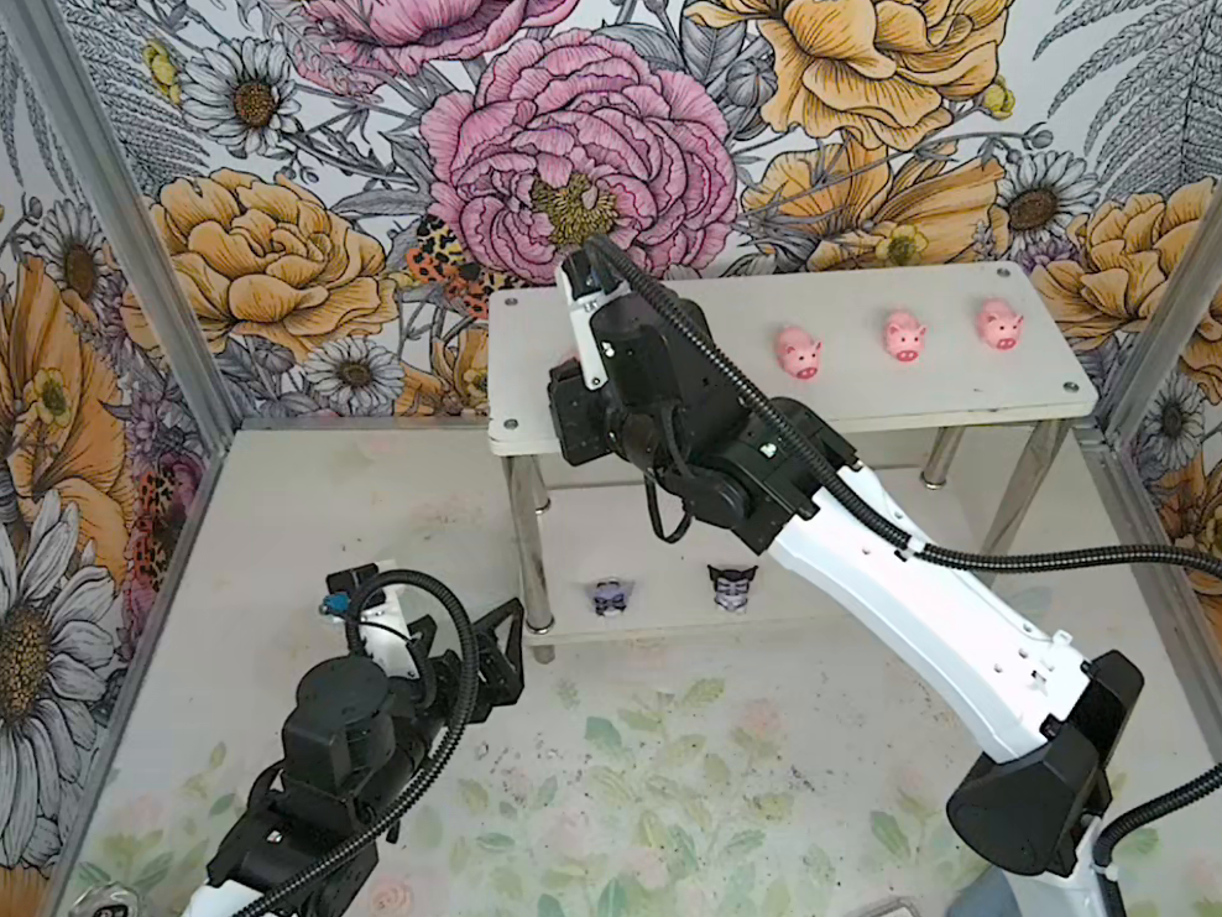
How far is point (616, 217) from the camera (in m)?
1.041
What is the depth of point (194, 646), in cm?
101.5
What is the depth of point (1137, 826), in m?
0.544
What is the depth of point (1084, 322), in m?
1.165
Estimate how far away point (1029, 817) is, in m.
0.515
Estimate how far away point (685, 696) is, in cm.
98.5
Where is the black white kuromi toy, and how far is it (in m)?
(729, 589), 0.938 m
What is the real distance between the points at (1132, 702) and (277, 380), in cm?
105.0
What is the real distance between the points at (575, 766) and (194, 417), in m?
0.679
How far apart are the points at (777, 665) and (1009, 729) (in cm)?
50.9
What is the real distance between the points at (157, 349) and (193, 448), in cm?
14.5
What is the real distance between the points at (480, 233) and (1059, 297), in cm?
69.5
